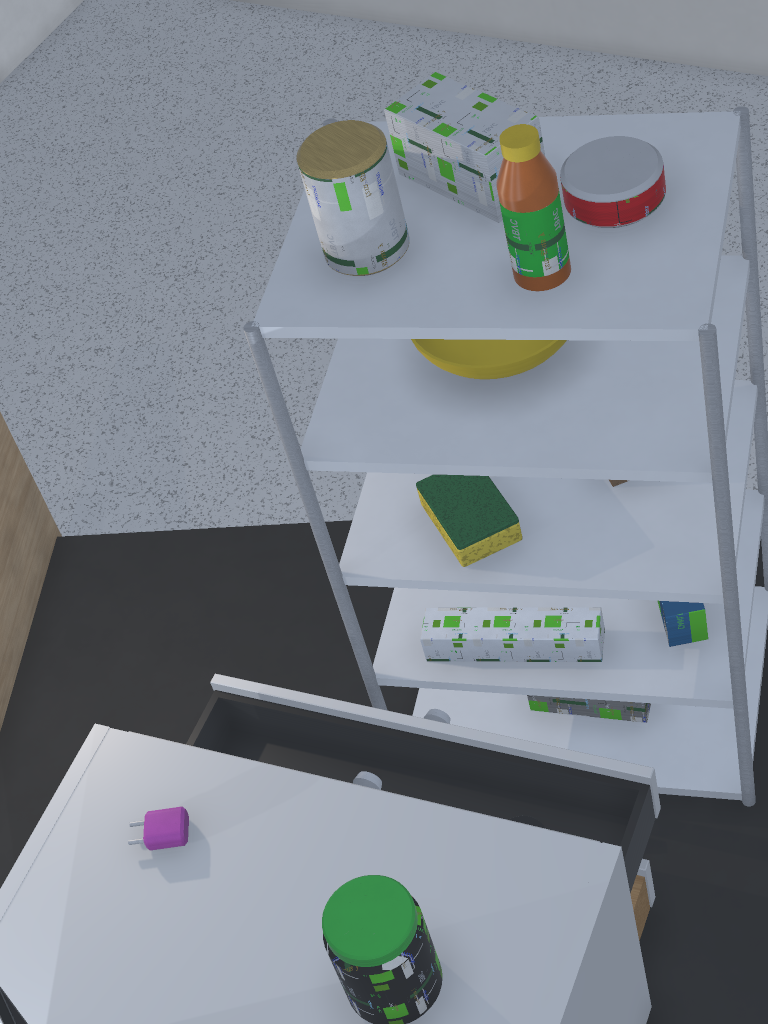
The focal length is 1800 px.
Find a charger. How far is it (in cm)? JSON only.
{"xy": [163, 828], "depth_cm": 160.2}
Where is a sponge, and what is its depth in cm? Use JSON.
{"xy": [469, 515], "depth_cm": 170.1}
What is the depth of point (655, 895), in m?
1.81
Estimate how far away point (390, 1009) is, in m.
1.43
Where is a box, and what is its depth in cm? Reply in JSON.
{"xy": [454, 140], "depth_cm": 148.9}
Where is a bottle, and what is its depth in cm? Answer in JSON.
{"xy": [531, 211], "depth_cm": 139.0}
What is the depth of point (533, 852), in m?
1.53
